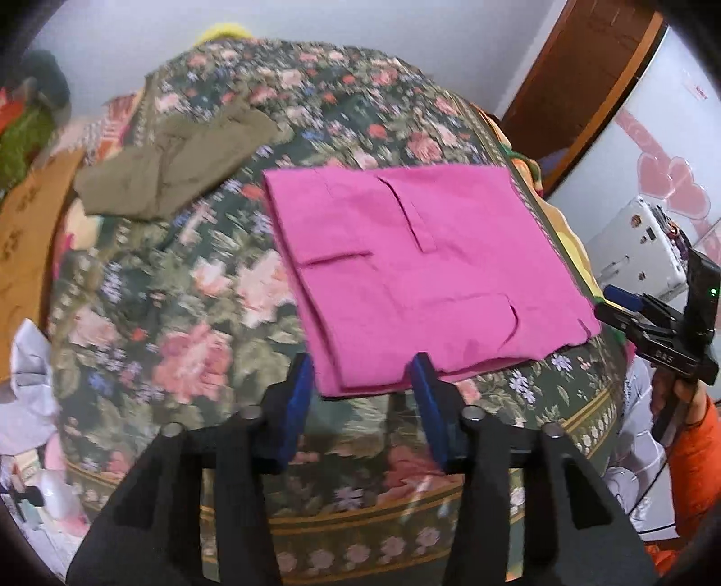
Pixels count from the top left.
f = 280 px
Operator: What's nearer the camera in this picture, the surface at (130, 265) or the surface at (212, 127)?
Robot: The surface at (130, 265).
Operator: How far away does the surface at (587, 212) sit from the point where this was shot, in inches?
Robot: ~39.7 inches.
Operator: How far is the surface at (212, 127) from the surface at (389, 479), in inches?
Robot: ~19.3 inches.
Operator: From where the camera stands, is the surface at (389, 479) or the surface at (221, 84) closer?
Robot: The surface at (389, 479).
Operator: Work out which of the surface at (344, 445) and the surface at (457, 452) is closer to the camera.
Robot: The surface at (457, 452).
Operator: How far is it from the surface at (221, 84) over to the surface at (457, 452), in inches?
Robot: ~25.0 inches.
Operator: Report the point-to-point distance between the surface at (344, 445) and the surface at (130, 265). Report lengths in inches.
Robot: ~11.2 inches.
